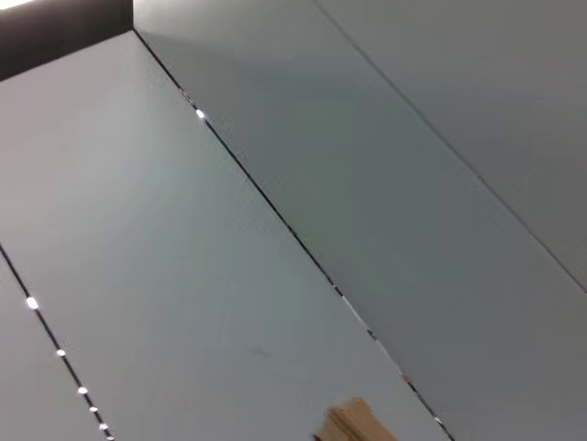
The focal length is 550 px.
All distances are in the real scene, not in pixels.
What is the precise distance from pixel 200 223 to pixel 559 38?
63.0 centimetres

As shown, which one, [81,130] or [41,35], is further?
[41,35]

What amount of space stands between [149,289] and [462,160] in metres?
0.526

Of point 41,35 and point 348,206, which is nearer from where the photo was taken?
point 348,206

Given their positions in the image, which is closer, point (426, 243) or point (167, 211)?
point (426, 243)

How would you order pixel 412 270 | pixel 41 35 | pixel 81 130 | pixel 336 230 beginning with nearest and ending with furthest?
pixel 412 270 < pixel 336 230 < pixel 81 130 < pixel 41 35

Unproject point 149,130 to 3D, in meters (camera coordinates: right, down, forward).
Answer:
(-0.274, -0.166, 1.021)

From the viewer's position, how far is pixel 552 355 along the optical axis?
0.638 m

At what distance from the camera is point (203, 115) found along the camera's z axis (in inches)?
41.08

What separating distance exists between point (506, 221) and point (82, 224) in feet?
2.161

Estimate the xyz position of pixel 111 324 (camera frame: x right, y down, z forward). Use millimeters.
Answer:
(-286, 156, 850)

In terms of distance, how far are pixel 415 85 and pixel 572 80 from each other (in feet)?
0.579

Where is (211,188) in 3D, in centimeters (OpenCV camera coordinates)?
(-15.7, -5.9, 98.4)

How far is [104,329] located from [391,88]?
54.8cm

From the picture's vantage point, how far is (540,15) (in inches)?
19.39

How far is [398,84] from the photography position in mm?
649

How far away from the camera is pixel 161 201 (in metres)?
0.958

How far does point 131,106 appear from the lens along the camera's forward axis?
1.040 m

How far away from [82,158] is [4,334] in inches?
12.61

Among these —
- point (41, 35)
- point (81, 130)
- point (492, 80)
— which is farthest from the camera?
point (41, 35)

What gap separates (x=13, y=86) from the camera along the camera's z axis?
3.344ft

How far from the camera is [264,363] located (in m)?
0.858

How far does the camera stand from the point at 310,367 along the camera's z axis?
86.6cm
